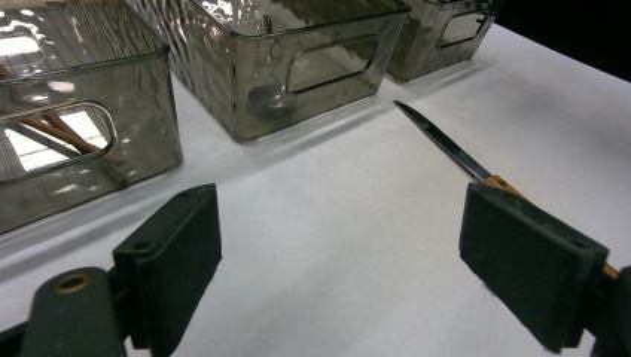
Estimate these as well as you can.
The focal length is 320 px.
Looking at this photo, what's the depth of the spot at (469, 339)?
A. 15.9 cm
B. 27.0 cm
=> A. 15.9 cm
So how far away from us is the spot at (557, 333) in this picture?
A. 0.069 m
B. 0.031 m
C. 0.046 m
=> A. 0.069 m
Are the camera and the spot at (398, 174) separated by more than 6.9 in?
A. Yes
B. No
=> A. Yes
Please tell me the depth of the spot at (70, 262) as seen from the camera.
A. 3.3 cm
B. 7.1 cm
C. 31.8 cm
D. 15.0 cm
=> D. 15.0 cm
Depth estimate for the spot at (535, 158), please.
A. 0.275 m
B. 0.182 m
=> A. 0.275 m
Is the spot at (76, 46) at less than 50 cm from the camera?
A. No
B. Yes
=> B. Yes
